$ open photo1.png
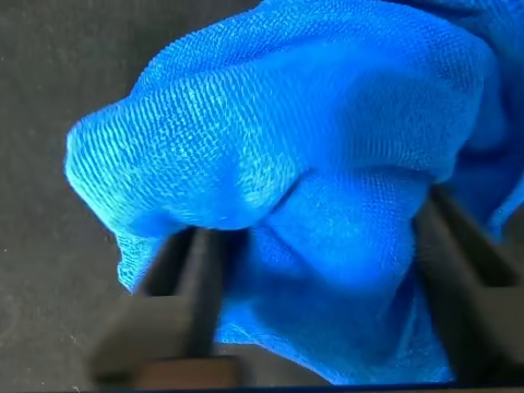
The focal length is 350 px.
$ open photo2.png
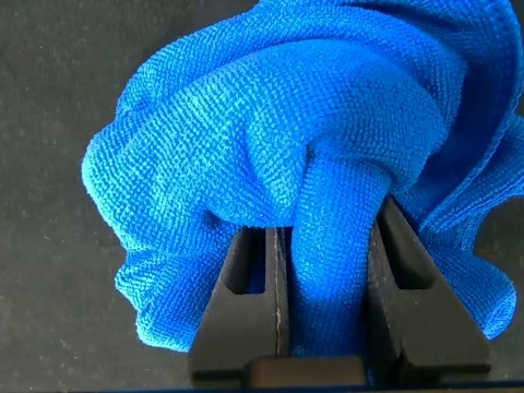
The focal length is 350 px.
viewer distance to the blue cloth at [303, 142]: 76 mm
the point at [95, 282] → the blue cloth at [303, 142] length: 107 mm
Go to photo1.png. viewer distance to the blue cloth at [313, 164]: 78 mm
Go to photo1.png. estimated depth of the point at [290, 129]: 75 mm
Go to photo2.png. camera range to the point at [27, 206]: 126 mm
